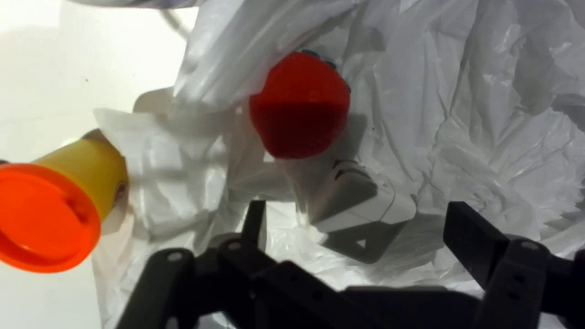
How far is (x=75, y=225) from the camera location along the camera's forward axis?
0.462 ft

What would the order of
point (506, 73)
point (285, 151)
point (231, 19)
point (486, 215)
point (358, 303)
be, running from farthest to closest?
point (486, 215), point (506, 73), point (285, 151), point (231, 19), point (358, 303)

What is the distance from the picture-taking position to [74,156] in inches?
6.04

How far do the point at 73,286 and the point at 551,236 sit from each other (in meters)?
0.299

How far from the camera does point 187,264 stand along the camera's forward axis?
0.338 feet

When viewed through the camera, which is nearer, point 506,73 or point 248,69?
point 248,69

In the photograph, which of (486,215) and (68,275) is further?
(68,275)

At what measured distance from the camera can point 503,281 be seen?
90 mm

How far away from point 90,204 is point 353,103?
4.95 inches

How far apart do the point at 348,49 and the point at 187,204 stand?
9.8 centimetres

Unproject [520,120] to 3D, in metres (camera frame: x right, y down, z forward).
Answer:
(0.115, -0.024, 0.170)

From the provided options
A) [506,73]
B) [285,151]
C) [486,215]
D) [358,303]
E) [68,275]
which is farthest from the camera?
[68,275]

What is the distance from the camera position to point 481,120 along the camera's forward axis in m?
0.170

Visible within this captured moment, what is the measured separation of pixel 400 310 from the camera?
88 millimetres

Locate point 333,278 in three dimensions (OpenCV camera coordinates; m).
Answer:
(0.025, 0.070, 0.211)

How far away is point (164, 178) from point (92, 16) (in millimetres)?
89

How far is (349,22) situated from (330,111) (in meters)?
0.044

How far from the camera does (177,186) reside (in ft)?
0.432

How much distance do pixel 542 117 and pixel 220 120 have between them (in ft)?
0.524

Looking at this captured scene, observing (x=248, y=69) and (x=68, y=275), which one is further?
(x=68, y=275)

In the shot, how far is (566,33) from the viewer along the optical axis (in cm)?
15.4

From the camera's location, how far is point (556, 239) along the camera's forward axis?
7.55 inches

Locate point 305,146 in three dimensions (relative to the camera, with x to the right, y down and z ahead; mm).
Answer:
(5, -8, 138)
